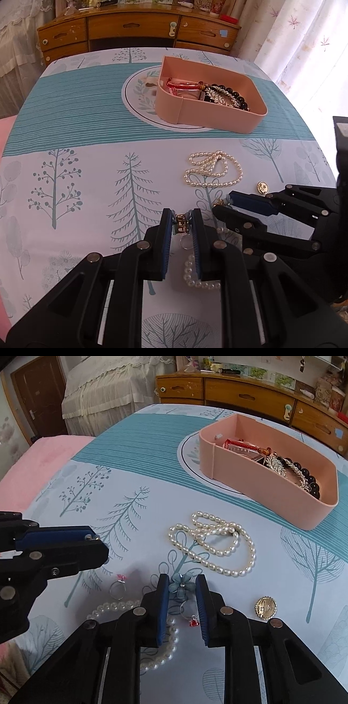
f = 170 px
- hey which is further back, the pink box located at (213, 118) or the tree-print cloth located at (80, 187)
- The pink box.
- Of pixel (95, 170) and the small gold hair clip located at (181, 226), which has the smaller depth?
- The small gold hair clip located at (181, 226).
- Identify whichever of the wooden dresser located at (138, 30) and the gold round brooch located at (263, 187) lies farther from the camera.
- The wooden dresser.
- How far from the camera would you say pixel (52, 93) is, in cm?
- About 23.3 centimetres.
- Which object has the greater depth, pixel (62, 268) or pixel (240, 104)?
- Pixel (240, 104).
